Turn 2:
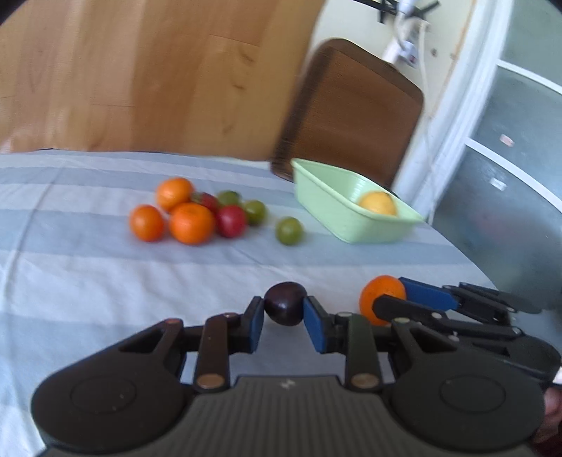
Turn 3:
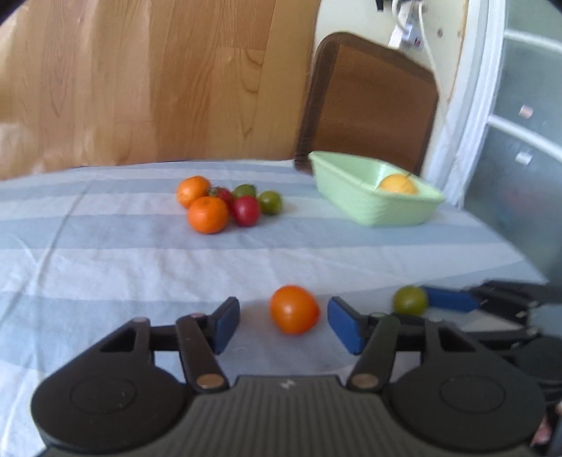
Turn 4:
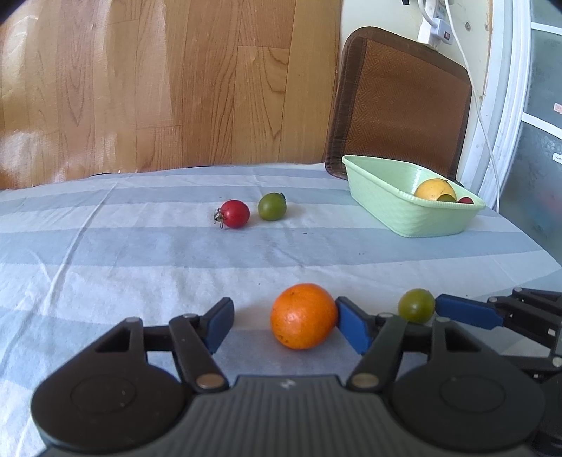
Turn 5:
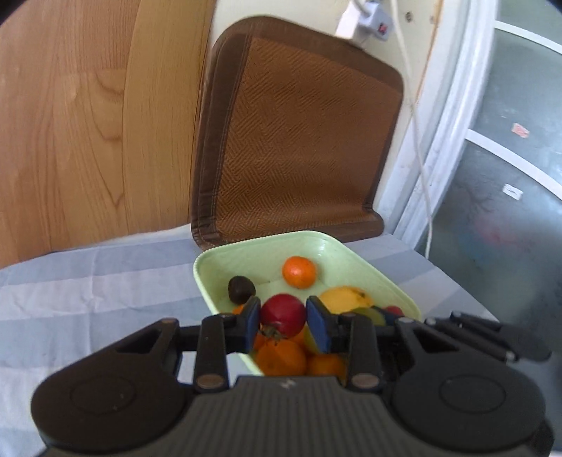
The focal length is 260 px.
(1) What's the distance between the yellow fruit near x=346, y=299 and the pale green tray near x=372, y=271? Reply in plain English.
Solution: roughly 74 mm
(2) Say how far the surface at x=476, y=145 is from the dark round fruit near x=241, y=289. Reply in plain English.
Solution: My estimate is 501 mm.
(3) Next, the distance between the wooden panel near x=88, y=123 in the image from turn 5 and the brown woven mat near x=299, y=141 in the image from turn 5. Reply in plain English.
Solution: Approximately 284 mm.
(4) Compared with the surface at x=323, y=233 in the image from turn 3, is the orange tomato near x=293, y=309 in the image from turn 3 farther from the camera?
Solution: Nope
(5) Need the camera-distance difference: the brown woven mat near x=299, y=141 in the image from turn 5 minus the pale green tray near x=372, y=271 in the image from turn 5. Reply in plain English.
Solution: The brown woven mat near x=299, y=141 in the image from turn 5 sits 87 mm further back.
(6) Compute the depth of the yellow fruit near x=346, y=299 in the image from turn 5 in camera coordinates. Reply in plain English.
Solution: 214 mm.
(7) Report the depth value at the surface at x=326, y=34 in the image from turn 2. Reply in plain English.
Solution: About 384 mm.
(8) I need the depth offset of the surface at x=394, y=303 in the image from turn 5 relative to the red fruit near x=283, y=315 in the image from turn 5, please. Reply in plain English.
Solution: That's about 109 mm.
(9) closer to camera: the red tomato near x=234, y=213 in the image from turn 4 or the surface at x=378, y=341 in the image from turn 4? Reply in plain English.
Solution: The surface at x=378, y=341 in the image from turn 4.
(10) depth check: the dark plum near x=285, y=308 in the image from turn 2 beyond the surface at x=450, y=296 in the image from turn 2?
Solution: Nope
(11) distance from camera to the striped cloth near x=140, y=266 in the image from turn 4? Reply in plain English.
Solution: Approximately 189 mm.
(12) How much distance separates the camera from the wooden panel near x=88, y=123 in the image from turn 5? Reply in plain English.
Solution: Maybe 205 mm.
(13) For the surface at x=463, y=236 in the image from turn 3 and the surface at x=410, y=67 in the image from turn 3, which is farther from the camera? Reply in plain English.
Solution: The more distant is the surface at x=410, y=67 in the image from turn 3.
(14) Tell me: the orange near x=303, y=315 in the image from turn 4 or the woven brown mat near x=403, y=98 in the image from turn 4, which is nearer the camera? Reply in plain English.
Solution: The orange is in front.
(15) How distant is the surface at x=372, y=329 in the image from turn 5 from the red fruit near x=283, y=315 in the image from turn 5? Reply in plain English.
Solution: Just about 61 mm.
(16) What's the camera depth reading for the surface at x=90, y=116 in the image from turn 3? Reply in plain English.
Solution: 334 mm, roughly.
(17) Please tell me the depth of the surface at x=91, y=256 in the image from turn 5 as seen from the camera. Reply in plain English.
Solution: It's roughly 267 mm from the lens.
